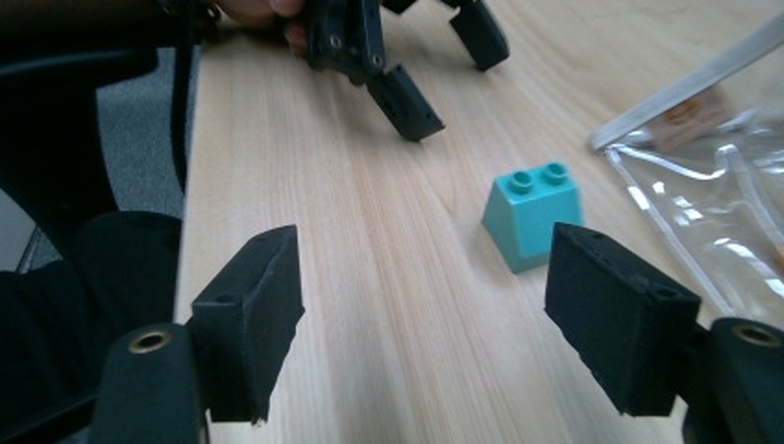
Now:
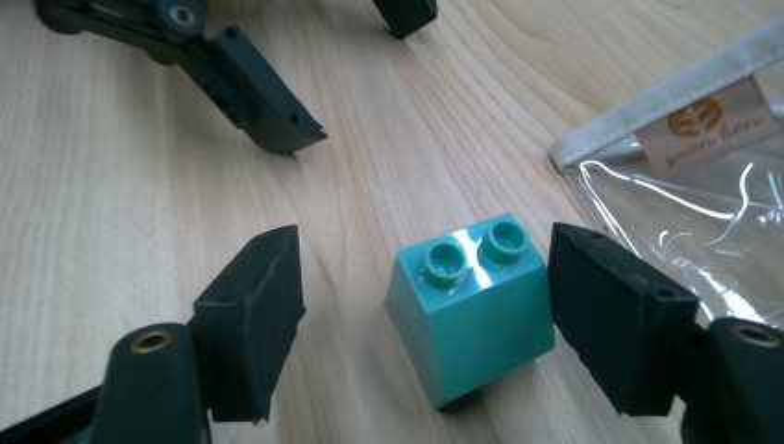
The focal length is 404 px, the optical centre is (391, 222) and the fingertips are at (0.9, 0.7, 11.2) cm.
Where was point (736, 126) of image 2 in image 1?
[709, 115]
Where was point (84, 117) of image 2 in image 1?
[293, 120]
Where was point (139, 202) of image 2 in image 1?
[333, 166]
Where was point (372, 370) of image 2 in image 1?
[476, 253]
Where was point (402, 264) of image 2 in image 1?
[498, 183]
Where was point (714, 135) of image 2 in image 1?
[695, 122]
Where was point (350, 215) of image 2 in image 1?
[457, 175]
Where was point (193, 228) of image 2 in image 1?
[366, 179]
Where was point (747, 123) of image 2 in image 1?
[714, 113]
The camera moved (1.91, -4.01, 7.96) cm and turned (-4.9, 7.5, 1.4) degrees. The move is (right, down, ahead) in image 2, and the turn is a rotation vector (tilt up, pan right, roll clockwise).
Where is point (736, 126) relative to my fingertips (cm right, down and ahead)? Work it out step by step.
Match in image 1: (709, 115)
Lens distortion: small
With the camera's turn undone = (709, 115) rotated by (4.9, -7.5, -1.4) degrees = (635, 82)
Shift in x = 635 - 736 = -101 px
Pixels from centre = 635 - 391 = 244 px
Depth = (focal length × move right - pixels from centre × move ahead) / shift = (404 × 1.91 - 244 × 7.96) / (-101) = (771.64 - 1942.24) / (-101) = -1170.6 / (-101) = 11.6 cm
Right of the camera = (x - centre x) × depth / focal length = (736 - 391) × 11.6 / 404 = 9.9 cm
Down from the camera = (y - centre y) × depth / focal length = (126 - 222) × 11.6 / 404 = -2.8 cm
Offset = (right, down, depth) - fingertips = (9.9, -2.8, 11.6) - (0.9, 0.7, 11.2) = (9.0, -3.5, 0.4) cm
Between the fingers? no
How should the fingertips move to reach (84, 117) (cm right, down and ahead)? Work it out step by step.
Match in image 1: (293, 120)
Lens distortion: small
With the camera's turn undone = (293, 120) rotated by (4.9, -7.5, -1.4) degrees = (228, 80)
Shift in x = 228 - 84 = 144 px
Pixels from centre = 228 - 391 = -163 px
Depth = (focal length × move right - pixels from centre × move ahead) / shift = (404 × 1.91 - (-163) × 7.96) / 144 = (771.64 - (-1297.48)) / 144 = 2069.12 / 144 = 14.4 cm
Right of the camera ≈ -11.1 cm
Down from the camera ≈ -3.8 cm
Offset = (right, down, depth) - fingertips = (-11.1, -3.8, 14.4) - (0.9, 0.7, 11.2) = (-12.0, -4.5, 3.2) cm
Between the fingers? no
